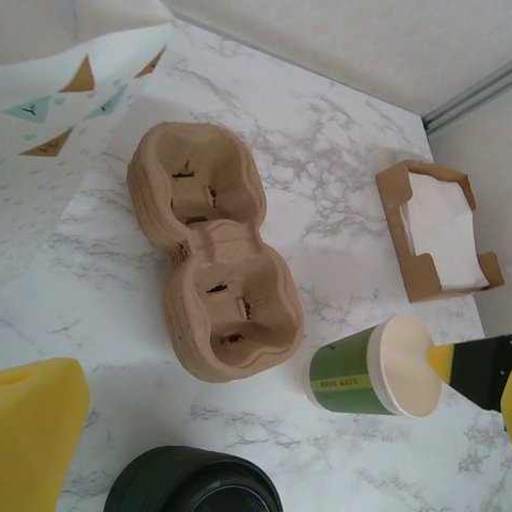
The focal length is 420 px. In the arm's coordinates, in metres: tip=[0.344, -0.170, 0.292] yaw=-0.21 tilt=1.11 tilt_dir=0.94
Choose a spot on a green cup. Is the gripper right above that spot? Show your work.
Green cup: at (372, 372)
Going straight down, the gripper lands at: (46, 424)
Offset right in the picture ≈ 0.203 m
Offset up in the picture ≈ 0.044 m
Picture right, in the arm's axes = (cos(yaw), sin(yaw)) = (cos(-0.21), sin(-0.21)) = (0.978, -0.208)
Picture up, in the arm's axes = (-sin(yaw), cos(yaw)) = (0.208, 0.978)
Move = offset right × picture right + offset up × picture up = 0.203 × (0.978, -0.208) + 0.044 × (0.208, 0.978) = (0.208, 0.001) m
New position = tip + move = (0.344, -0.170) + (0.208, 0.001) = (0.552, -0.169) m
Distance to move = √(0.208² + 0.001²) = 0.208 m
Lined up (within 0.02 m)? 0.208 ≥ 0.02, so no
